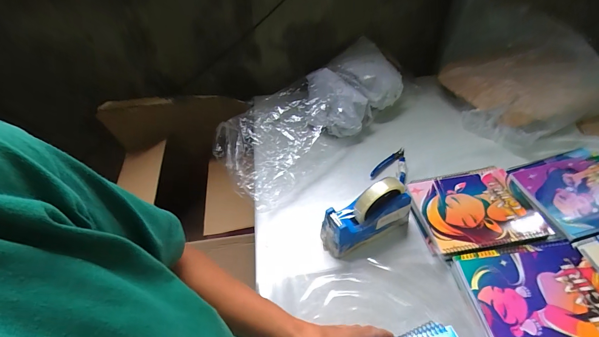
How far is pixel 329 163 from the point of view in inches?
25.96

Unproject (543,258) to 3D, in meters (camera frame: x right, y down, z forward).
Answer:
(0.388, 0.143, 0.466)

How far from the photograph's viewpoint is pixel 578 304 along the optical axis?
42.1 cm

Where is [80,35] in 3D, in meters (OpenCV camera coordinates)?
(-0.587, -0.356, 0.786)

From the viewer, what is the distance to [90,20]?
0.76m

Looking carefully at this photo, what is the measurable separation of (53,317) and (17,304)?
18 millimetres

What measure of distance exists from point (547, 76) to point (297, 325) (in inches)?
29.57

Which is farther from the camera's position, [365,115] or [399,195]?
[365,115]

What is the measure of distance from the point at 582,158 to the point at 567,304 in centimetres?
33.7

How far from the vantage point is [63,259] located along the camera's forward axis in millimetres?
169

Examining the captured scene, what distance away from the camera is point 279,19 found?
2.545 feet

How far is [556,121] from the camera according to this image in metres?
0.61

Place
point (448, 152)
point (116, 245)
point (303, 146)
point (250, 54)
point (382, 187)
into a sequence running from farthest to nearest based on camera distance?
point (250, 54) → point (448, 152) → point (303, 146) → point (382, 187) → point (116, 245)

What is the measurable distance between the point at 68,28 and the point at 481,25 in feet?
3.57

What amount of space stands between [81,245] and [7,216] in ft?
0.13

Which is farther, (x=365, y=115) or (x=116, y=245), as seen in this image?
(x=365, y=115)

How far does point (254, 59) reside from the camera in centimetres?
92.1

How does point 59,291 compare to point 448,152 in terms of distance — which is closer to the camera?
point 59,291

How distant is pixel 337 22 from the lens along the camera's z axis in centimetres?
90.6

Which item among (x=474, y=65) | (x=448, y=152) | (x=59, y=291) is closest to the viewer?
(x=59, y=291)

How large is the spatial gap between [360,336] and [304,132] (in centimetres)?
38.7

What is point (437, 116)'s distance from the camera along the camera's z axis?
2.494 ft

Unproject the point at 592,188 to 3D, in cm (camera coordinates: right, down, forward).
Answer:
(54.8, 3.7, 54.8)
